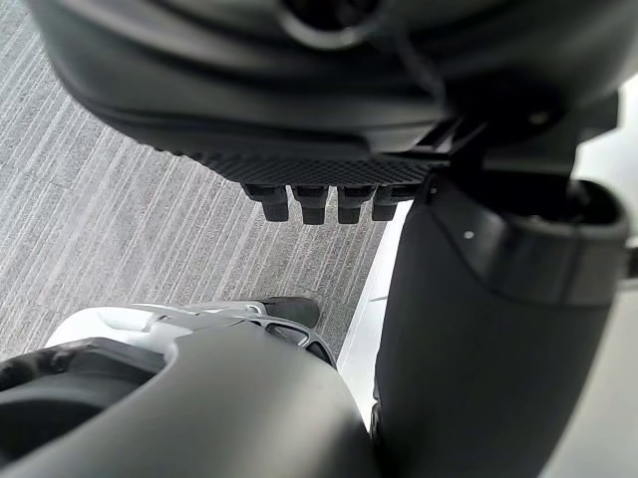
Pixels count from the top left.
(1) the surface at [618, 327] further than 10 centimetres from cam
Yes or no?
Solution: Yes
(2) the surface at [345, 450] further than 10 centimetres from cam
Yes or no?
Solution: No
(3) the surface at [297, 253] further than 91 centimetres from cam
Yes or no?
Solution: No
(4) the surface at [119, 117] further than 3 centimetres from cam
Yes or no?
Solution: Yes
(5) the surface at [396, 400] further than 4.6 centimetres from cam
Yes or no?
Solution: Yes
